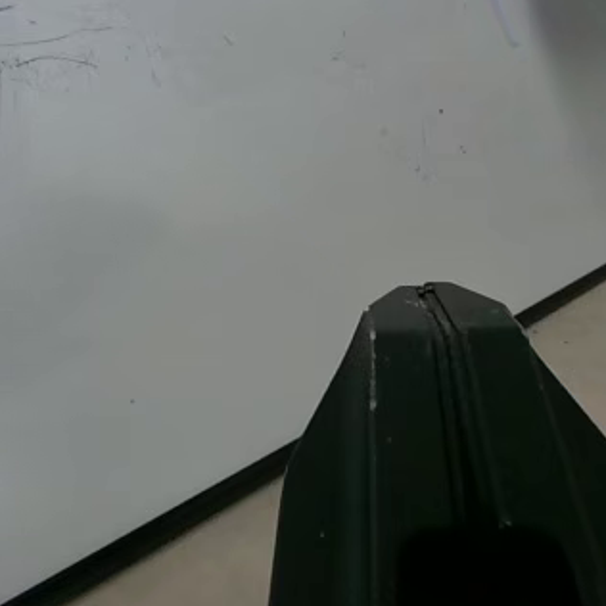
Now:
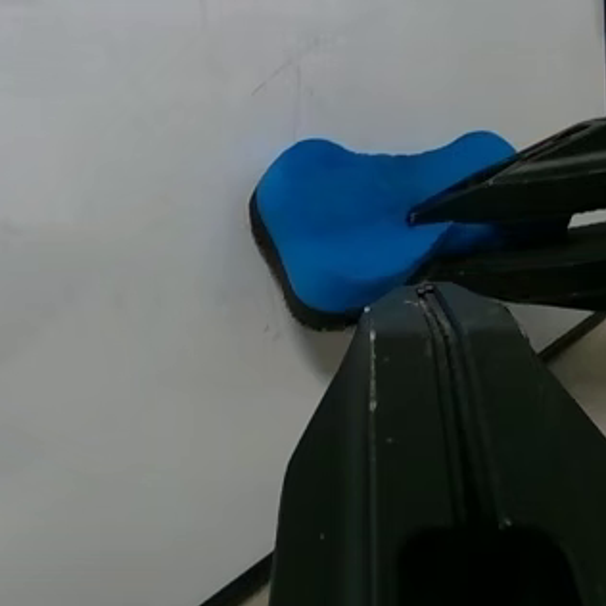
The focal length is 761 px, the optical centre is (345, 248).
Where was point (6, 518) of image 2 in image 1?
[171, 301]
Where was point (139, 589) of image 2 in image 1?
[269, 390]
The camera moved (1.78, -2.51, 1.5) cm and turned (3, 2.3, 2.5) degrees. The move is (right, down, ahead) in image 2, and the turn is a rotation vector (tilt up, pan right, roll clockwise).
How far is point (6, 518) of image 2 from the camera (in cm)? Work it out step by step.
Match in image 1: (171, 301)
Lens distortion: small
Corrected for the turn = (171, 301) rotated by (-3, -2.3, -2.5) degrees = (141, 350)
Shift in y = 350 - 518 = -168 px
Pixels from centre = 350 - 248 = 102 px
Depth = (focal length * move down - pixels from centre * move ahead) / shift = (761 * (-2.51) - 102 * 1.5) / (-168) = (-1910.11 - 153) / (-168) = -2063.11 / (-168) = 12.3 cm
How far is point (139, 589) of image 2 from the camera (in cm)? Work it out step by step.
Match in image 1: (269, 390)
Lens distortion: small
Corrected for the turn = (269, 390) rotated by (-3, -2.3, -2.5) degrees = (244, 436)
Shift in y = 436 - 589 = -153 px
Pixels from centre = 436 - 248 = 188 px
Depth = (focal length * move down - pixels from centre * move ahead) / shift = (761 * (-2.51) - 188 * 1.5) / (-153) = (-1910.11 - 282) / (-153) = -2192.11 / (-153) = 14.3 cm
